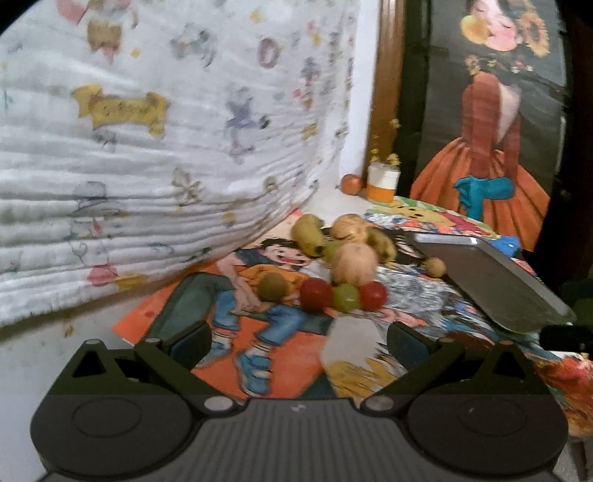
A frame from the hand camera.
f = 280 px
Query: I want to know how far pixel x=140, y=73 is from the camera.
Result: It's roughly 0.117 m from the lens.
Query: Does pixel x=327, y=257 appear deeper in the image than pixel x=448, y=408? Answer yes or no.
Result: Yes
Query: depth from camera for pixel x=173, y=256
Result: Estimated at 0.206 m.
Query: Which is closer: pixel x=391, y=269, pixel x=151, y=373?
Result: Pixel x=151, y=373 is closest.
